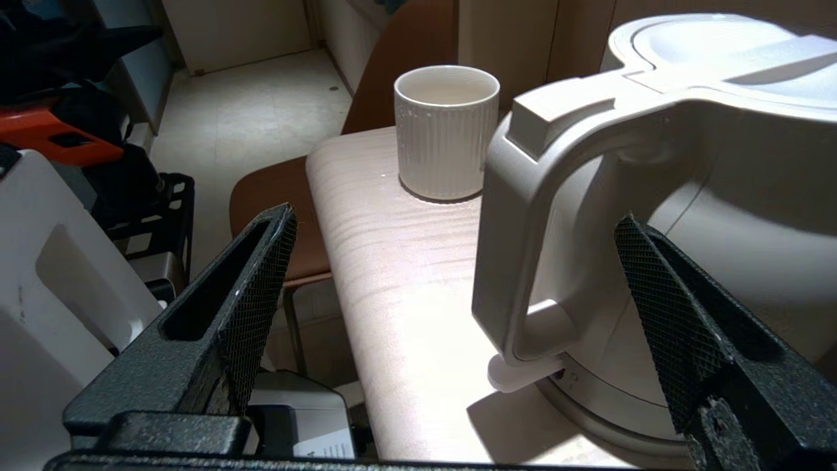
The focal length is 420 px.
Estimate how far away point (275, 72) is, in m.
3.299
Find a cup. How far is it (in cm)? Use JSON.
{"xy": [446, 131], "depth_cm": 37.5}
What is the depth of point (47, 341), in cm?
30.4
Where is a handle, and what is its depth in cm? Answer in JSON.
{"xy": [516, 248], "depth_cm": 15.2}
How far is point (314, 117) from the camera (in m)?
2.577
